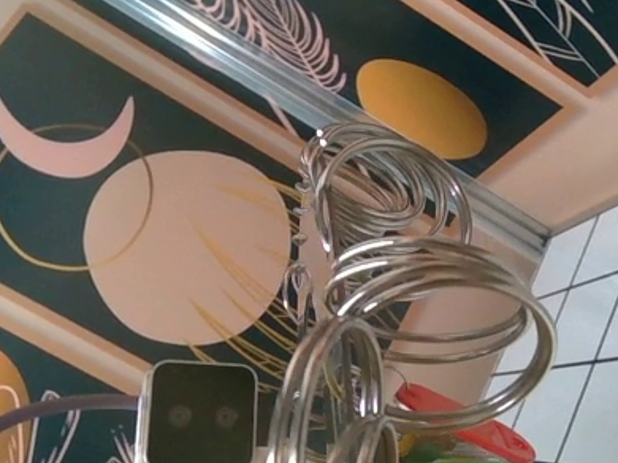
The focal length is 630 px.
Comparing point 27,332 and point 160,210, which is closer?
point 27,332

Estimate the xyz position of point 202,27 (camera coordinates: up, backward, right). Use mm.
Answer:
(264, -861, -138)

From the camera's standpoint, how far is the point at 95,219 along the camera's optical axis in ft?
2.59

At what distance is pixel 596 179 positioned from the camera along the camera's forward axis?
71.4cm

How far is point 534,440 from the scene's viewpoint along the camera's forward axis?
556mm

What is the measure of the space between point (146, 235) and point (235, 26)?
290mm

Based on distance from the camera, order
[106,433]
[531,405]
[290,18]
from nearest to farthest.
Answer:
[531,405] → [106,433] → [290,18]

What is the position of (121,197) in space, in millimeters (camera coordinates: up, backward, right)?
(41, -804, -232)

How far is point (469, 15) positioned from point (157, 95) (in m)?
0.42

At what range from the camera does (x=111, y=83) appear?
842 millimetres

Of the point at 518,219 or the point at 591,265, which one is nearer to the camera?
the point at 591,265

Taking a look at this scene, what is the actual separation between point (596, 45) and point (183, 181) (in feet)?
1.66

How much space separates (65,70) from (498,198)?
1.932 ft

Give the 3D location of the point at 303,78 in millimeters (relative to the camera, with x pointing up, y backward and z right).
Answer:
(201, -856, -6)

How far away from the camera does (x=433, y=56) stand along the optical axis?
691 mm

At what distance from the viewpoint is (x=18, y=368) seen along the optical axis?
72.5 cm

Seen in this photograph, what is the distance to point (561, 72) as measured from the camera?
2.003ft

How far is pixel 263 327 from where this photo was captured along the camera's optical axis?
2.581 feet

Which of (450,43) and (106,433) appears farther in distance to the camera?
(106,433)

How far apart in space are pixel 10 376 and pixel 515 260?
2.165ft

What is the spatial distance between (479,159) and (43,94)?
0.55 m

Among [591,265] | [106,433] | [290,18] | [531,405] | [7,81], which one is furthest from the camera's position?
[7,81]

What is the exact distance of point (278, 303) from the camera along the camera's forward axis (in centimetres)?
79.9
